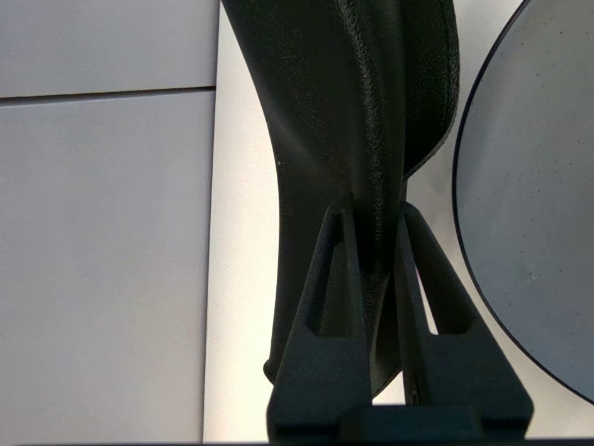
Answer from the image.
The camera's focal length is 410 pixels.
what depth is point (x=177, y=235) at The depth is 303 mm.
Roughly how far is point (x=132, y=312) from point (x=96, y=191) in the actual scene? Just about 96 mm.
How far away from the viewer does point (x=96, y=191) sit? It's 238 mm away.
In this image, which is closer: point (x=132, y=312) or point (x=73, y=284)? It's point (x=73, y=284).
